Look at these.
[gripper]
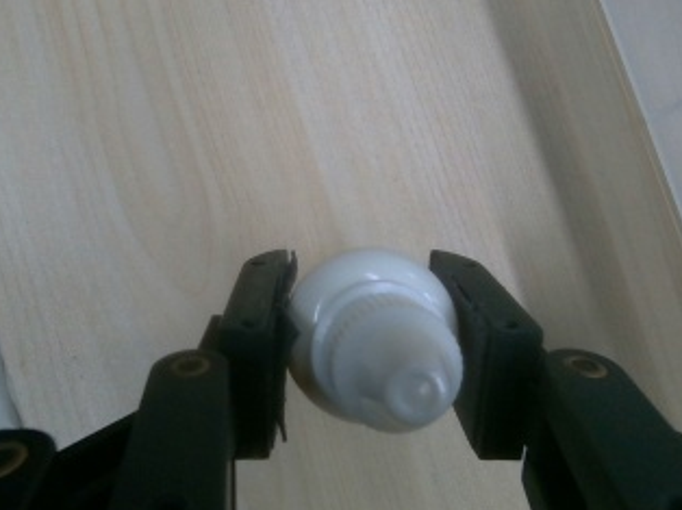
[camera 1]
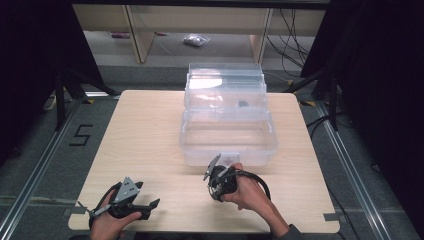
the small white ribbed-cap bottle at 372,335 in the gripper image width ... 1.1 inches
